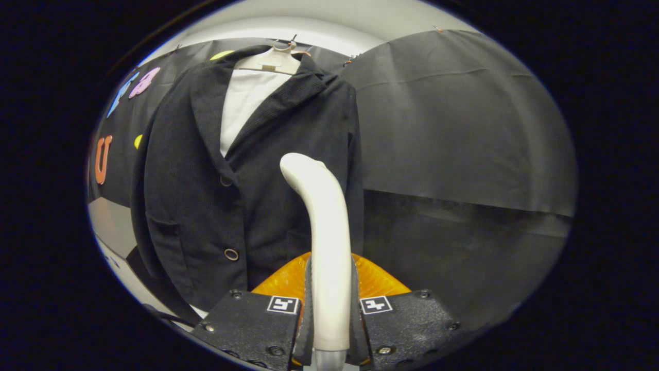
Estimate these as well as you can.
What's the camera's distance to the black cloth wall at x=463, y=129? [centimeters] 21.9
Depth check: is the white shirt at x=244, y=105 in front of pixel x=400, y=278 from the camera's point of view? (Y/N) Y
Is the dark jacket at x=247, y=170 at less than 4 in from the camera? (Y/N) N
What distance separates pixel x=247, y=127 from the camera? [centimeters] 17.5
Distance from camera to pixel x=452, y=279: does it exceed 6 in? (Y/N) Y
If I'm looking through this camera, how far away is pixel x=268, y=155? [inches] 7.7
